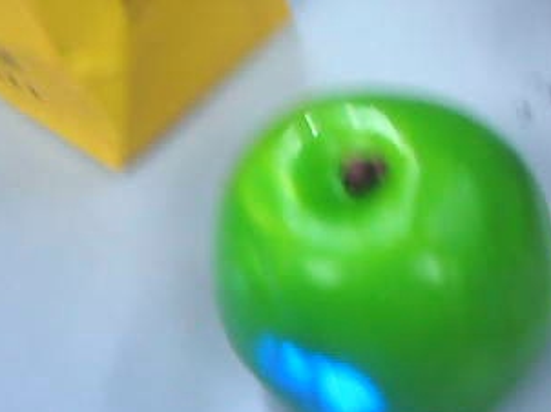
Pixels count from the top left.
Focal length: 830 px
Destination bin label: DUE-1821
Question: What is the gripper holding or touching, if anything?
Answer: No gripper is visible

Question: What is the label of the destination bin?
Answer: The destination bin label is DUE-1821.

Question: How far is the point at [28, 312] beyond the point at [312, 288] as seen from the camera? Give it in inches.
Answer: 3.6 inches

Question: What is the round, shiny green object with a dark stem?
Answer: A green apple

Question: Please report the distance between the lens and the apple located at [389, 265]. Give it in inches.
Answer: 6.7 inches

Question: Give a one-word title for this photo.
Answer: Tabletop

